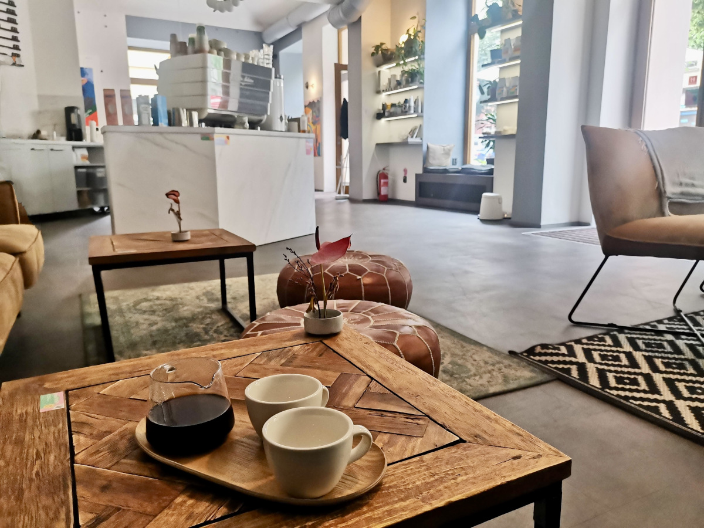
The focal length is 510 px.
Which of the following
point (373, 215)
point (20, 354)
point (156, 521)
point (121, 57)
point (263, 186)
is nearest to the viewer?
point (156, 521)

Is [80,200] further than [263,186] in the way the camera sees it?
Yes

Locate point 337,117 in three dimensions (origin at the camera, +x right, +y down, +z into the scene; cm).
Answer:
(-31, -302, 1059)

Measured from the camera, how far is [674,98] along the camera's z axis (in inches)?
202

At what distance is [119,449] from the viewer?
0.64 meters

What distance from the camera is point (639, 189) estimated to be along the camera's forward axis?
2.24 meters

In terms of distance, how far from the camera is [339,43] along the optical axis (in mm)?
10383

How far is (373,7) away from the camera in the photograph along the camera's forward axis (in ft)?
27.1

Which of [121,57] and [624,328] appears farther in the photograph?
[121,57]

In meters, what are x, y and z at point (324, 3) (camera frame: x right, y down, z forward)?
(-0.44, -4.18, 8.21)

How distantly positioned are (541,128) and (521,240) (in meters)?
1.33

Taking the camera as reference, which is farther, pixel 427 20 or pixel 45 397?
pixel 427 20

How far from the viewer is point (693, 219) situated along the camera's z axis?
2002 millimetres

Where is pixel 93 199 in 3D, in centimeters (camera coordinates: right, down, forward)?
(-372, -93, 738)

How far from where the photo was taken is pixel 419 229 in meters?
5.49

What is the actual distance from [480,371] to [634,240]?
0.87 m

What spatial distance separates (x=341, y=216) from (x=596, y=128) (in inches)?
179

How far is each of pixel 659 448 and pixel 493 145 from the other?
22.0 ft

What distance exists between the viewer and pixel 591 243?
4.52 meters

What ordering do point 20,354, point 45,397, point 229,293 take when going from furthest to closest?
point 229,293, point 20,354, point 45,397

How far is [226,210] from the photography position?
446 cm

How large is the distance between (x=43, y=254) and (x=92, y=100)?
8401 millimetres

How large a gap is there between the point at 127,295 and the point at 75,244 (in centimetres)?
229
